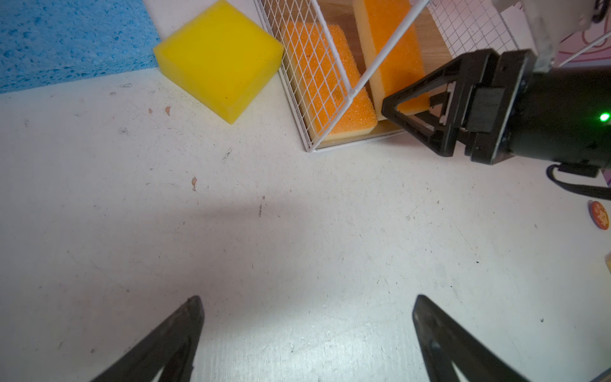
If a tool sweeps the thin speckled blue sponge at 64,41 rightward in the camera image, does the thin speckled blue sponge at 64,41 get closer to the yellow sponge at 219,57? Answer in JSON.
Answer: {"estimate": "yes"}
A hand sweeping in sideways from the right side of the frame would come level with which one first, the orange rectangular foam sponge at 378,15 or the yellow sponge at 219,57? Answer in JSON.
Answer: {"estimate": "the orange rectangular foam sponge"}
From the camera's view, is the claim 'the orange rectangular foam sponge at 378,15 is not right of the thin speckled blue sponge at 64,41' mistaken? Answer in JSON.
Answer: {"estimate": "yes"}
